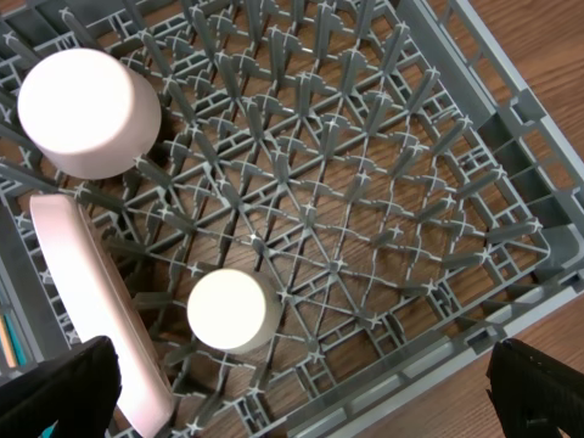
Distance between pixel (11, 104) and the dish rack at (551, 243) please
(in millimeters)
about 569 millimeters
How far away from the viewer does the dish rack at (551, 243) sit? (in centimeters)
about 38.2 centimeters
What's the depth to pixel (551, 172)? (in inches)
about 14.0 inches
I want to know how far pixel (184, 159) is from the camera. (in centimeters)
about 42.3 centimeters
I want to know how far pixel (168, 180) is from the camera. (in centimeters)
about 40.0 centimeters
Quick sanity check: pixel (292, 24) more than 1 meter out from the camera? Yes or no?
no
